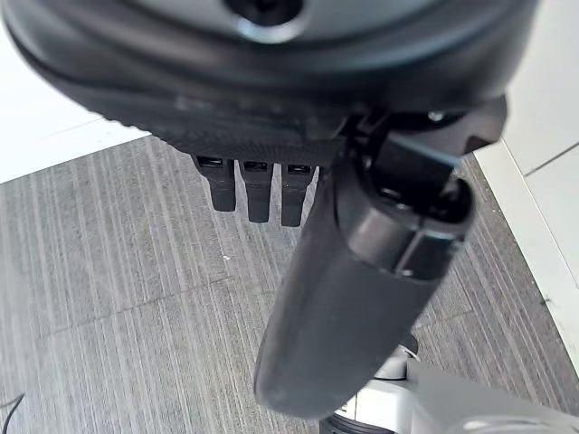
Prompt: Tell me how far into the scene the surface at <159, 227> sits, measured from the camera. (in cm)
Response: It's roughly 66.3 centimeters from the lens.

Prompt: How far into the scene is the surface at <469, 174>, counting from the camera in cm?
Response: Maybe 66.4 centimeters.

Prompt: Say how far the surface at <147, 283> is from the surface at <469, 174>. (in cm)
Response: Estimated: 81.5 centimeters.

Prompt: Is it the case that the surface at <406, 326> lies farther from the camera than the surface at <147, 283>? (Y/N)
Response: N

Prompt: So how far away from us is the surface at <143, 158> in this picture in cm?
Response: It's roughly 68.8 centimeters from the lens.

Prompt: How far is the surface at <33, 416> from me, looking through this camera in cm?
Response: Depth: 62.9 centimeters.

